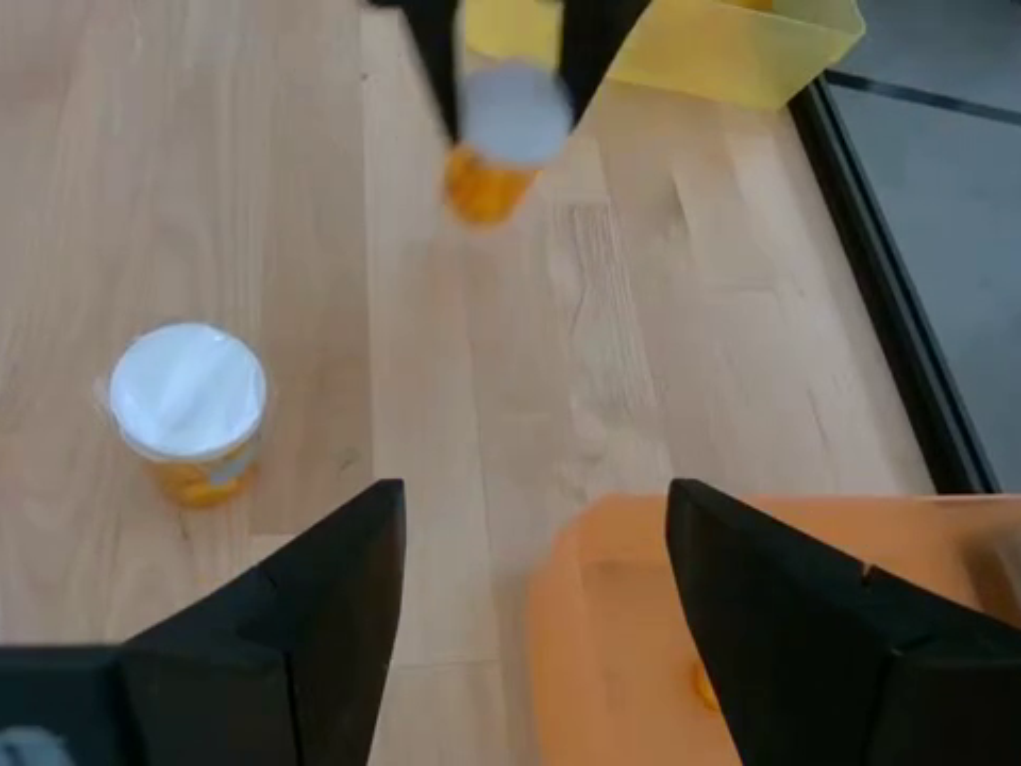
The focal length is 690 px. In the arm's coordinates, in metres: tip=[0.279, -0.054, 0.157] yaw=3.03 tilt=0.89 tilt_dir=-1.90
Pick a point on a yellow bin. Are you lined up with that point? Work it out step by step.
Yellow bin: pixel (737, 52)
Spot straight below the gripper: (380, 650)
Error right in the picture: about 0.194 m
Error up in the picture: about 0.349 m
Picture right, in the arm's axes = (cos(yaw), sin(yaw)) = (cos(3.03), sin(3.03)) = (-0.994, 0.111)
Picture up, in the arm's axes = (-sin(yaw), cos(yaw)) = (-0.111, -0.994)
Move = error right * picture right + error up * picture up = 0.194 * (-0.994, 0.111) + 0.349 * (-0.111, -0.994) = (-0.232, -0.325) m
New position = tip + move = (0.279, -0.054) + (-0.232, -0.325) = (0.047, -0.379) m
Distance to move = sqrt((-0.232)^2 + (-0.325)^2) = 0.399 m
Lined up (within 0.02 m)? 0.399 >= 0.02, so no
